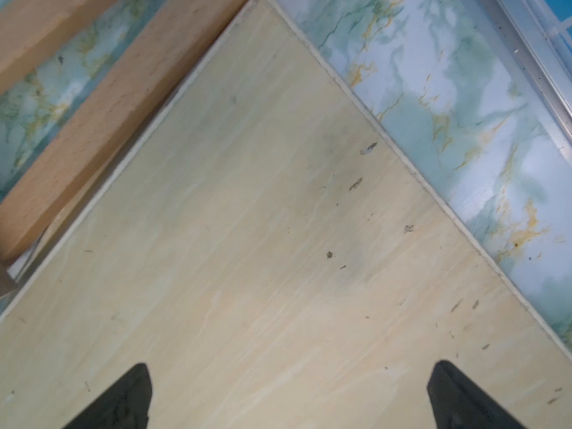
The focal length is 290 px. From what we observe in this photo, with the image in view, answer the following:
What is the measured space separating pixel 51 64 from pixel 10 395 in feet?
0.614

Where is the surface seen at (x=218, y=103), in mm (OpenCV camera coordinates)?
(-33, -51, 142)

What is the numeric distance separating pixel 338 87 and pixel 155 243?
4.82 inches

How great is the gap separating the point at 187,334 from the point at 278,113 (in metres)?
0.127

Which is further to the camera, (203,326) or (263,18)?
(203,326)

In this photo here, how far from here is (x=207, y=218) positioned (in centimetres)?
15.2

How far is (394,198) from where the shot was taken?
151mm

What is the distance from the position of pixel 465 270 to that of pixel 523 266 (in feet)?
0.115

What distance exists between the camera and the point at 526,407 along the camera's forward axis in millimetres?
173

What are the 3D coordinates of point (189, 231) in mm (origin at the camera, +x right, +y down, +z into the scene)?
(-52, 8, 154)

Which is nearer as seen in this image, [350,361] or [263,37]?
[263,37]

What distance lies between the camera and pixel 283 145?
145 mm

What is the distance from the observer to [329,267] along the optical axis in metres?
0.157

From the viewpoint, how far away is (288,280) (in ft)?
0.519

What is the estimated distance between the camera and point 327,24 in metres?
0.142

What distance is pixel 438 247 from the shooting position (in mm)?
156

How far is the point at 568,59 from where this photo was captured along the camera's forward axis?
14.8 centimetres

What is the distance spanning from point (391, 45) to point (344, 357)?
0.159 m

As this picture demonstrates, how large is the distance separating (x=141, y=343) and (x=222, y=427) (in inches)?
2.80

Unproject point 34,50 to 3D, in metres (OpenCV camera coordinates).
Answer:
(-0.120, -0.073, 0.136)
